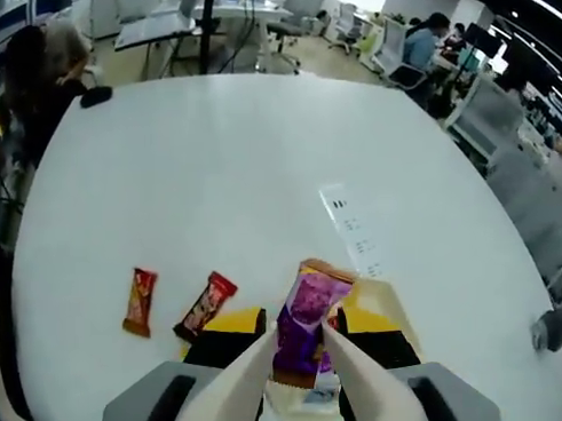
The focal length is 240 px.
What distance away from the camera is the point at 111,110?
441 mm

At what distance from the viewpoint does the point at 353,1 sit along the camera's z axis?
335.6 centimetres

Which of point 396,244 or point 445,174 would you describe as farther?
point 445,174

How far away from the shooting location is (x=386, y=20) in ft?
5.314

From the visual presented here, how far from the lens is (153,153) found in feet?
1.278

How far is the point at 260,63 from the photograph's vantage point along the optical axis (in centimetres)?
221.3

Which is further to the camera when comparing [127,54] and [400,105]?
[127,54]

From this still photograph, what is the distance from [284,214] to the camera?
37.0 centimetres

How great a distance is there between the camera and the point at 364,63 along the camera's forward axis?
320.9 centimetres

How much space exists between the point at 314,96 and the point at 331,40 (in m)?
4.129

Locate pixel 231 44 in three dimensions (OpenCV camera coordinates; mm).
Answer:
(-554, -1715, 2055)

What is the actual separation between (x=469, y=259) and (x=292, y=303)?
1.526ft

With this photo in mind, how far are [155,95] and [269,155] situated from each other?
35.1cm

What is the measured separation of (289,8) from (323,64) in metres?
0.952

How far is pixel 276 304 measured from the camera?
28.8cm

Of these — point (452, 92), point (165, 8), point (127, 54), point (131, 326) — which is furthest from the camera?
point (452, 92)

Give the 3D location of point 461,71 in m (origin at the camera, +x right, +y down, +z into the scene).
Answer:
(2.537, -1.958, 2.292)

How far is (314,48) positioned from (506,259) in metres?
3.927

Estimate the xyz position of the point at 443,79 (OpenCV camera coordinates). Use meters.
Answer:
(2.458, -1.992, 2.684)

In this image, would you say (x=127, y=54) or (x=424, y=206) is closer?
(x=424, y=206)

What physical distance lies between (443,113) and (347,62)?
1690mm

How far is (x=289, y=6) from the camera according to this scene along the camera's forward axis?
211.4 cm

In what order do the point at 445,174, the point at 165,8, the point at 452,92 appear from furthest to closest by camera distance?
the point at 452,92 → the point at 165,8 → the point at 445,174
